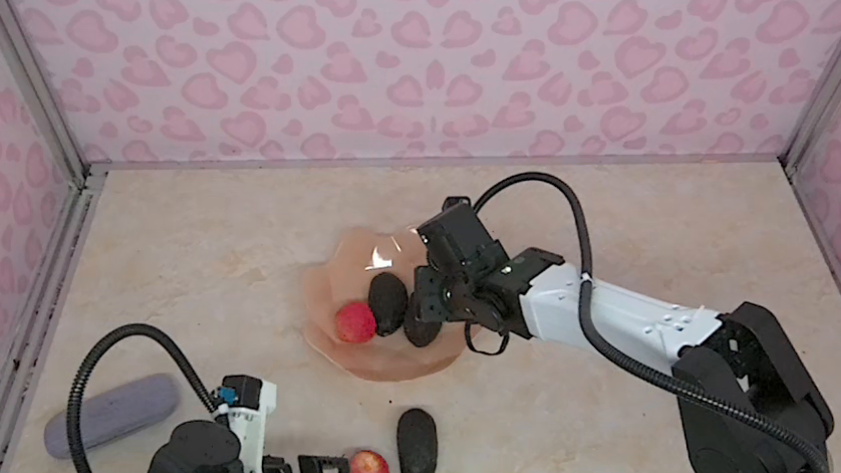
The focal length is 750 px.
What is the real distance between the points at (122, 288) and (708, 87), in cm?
93.2
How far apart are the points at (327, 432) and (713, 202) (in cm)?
70.8
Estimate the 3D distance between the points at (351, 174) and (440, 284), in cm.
40.4
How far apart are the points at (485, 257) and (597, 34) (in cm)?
49.3
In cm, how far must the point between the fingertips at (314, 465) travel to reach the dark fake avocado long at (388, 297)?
29.7
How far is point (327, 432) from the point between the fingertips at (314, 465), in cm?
15.7
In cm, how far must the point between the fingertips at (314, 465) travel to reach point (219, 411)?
15.8
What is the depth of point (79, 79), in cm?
114.3
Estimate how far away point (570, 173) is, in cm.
122.0
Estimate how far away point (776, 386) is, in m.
0.573
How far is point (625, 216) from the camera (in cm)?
116.7
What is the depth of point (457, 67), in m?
1.135
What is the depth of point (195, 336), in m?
1.035
